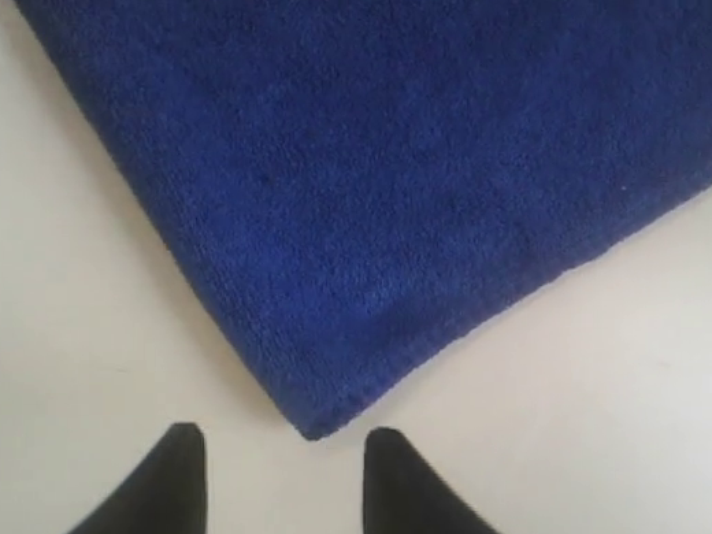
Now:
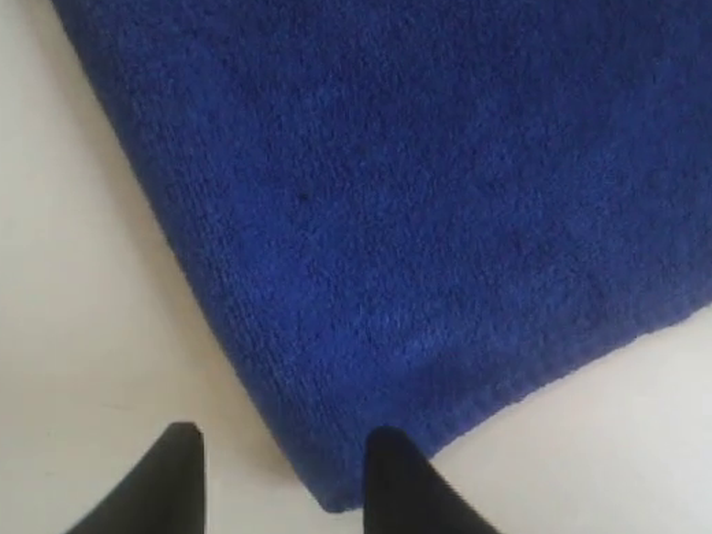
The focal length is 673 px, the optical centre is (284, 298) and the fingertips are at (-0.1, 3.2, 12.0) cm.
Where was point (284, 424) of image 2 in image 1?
[265, 368]
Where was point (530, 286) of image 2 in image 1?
[466, 237]
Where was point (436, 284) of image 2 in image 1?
[385, 242]
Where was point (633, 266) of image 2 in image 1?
[553, 212]
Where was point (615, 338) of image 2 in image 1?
[543, 275]
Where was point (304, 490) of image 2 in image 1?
[287, 424]
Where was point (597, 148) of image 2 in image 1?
[513, 114]
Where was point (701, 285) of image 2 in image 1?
[615, 224]
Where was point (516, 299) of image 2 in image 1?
[455, 249]
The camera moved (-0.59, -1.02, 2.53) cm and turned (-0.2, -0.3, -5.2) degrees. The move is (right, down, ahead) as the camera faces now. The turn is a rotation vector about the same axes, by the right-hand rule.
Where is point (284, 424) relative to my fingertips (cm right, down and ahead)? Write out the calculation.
Same point in image 1: (265, 368)
Lens distortion: small
With the camera's turn undone = (265, 368) rotated by (0.2, 0.3, 5.2) degrees = (262, 364)
Parallax in y = 364 - 424 = -60 px
Pixels from centre = 364 - 298 = 66 px
Depth = (focal length * move down - pixels from centre * move ahead) / parallax = (673 * (-1.02) - 66 * 2.53) / (-60) = (-686.46 - 166.98) / (-60) = -853.44 / (-60) = 14.2 cm
Right of the camera = (x - centre x) * depth / focal length = (284 - 284) * 14.2 / 673 = 0.0 cm
Down from the camera = (y - centre y) * depth / focal length = (424 - 298) * 14.2 / 673 = 2.7 cm
Offset = (right, down, depth) - fingertips = (0.0, 2.7, 14.2) - (-0.1, 3.2, 12.0) = (0.1, -0.5, 2.2) cm
If I closed now, would that point be between the fingertips? no
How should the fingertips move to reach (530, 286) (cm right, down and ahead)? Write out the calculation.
Same point in image 1: (466, 237)
Lens distortion: small
With the camera's turn undone = (466, 237) rotated by (0.2, 0.3, 5.2) degrees = (475, 251)
Parallax in x = 475 - 530 = -55 px
Pixels from centre = 475 - 284 = 191 px
Depth = (focal length * move right - pixels from centre * move ahead) / parallax = (673 * (-0.59) - 191 * 2.53) / (-55) = (-397.07 - 483.23) / (-55) = -880.3 / (-55) = 16.0 cm
Right of the camera = (x - centre x) * depth / focal length = (530 - 284) * 16.0 / 673 = 5.8 cm
Down from the camera = (y - centre y) * depth / focal length = (286 - 298) * 16.0 / 673 = -0.3 cm
Offset = (right, down, depth) - fingertips = (5.8, -0.3, 16.0) - (-0.1, 3.2, 12.0) = (5.9, -3.5, 4.0) cm
If I closed now, would that point be between the fingertips? no
